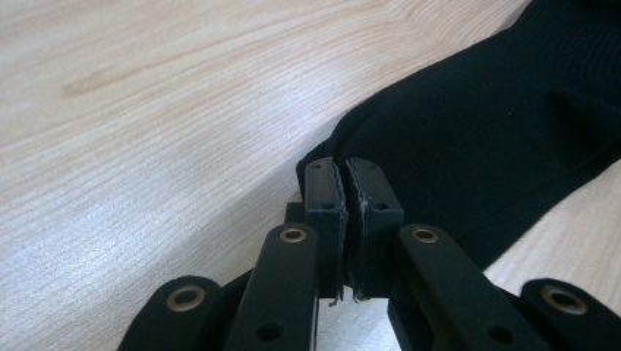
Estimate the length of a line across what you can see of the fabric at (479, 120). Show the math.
Real size ~ 9.3 cm
Edges: (434, 65), (551, 206)
Size in pixels = sqrt((551 - 434)**2 + (206 - 65)**2) = 183 px
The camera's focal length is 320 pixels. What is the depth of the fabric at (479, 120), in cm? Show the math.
Distance = focal length * real size / size in pixels = 320 * 9.3 / 183 = 16.3 cm
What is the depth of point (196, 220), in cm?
12.1
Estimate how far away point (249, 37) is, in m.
0.16
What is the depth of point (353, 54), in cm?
16.8
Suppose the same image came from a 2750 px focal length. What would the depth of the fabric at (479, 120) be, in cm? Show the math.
Distance = focal length * real size / size in pixels = 2750 * 9.3 / 183 = 139.8 cm
